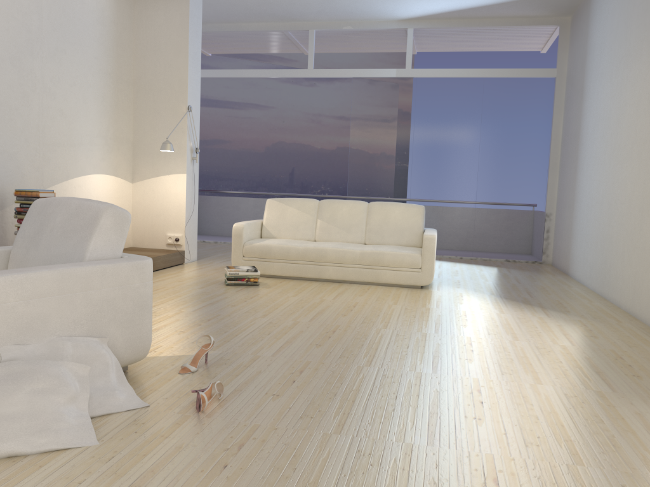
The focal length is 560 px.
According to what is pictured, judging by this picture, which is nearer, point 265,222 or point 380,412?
point 380,412

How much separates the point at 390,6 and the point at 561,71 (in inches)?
104

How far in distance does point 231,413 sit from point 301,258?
3.62 meters

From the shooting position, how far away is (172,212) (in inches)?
268

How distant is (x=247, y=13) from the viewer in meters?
8.53

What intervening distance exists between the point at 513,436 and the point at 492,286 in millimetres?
3947

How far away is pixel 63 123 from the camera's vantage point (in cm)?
558

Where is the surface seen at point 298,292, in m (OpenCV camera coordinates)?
(-0.24, 0.46, 5.22)

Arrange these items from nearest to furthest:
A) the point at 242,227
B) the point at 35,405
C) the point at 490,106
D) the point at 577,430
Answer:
the point at 35,405, the point at 577,430, the point at 242,227, the point at 490,106

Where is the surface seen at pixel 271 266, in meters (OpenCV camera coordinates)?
(-0.56, 0.24, 6.00)

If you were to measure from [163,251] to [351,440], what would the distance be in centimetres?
495

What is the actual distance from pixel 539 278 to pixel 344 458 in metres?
5.52

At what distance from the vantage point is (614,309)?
5.03m

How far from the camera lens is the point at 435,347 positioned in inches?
138

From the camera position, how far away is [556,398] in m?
2.70

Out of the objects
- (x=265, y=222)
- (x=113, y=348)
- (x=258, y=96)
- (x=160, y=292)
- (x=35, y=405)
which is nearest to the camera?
(x=35, y=405)

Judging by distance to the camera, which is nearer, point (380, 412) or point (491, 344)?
point (380, 412)

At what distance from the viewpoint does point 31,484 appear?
175cm

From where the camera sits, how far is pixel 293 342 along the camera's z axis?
349 centimetres

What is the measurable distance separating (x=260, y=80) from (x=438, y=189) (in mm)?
6764

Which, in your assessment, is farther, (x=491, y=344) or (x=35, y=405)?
(x=491, y=344)

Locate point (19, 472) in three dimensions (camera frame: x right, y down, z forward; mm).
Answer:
(-985, 738, 1815)

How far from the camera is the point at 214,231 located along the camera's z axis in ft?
35.0
